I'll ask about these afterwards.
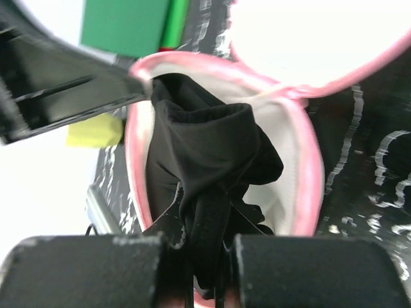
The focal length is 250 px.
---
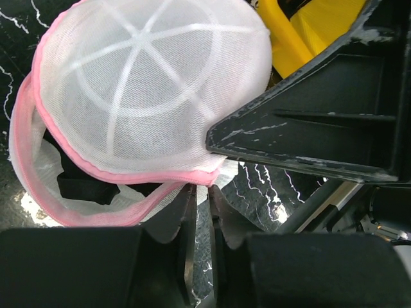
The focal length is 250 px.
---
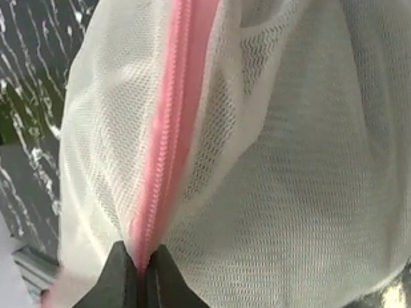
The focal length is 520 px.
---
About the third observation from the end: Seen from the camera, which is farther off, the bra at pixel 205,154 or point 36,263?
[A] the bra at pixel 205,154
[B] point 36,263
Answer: A
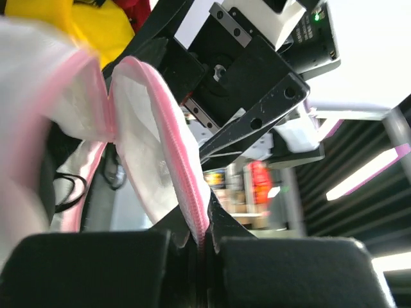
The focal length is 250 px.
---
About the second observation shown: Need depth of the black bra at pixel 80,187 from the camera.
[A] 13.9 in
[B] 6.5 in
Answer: B
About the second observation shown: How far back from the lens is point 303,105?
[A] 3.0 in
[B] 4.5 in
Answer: B
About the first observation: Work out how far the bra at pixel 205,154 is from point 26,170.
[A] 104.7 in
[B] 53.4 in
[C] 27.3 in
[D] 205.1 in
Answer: C
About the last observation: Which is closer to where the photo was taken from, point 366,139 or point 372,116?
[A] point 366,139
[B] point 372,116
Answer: B
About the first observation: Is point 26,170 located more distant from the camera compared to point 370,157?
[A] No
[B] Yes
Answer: B
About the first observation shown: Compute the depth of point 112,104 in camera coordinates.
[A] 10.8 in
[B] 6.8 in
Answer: B
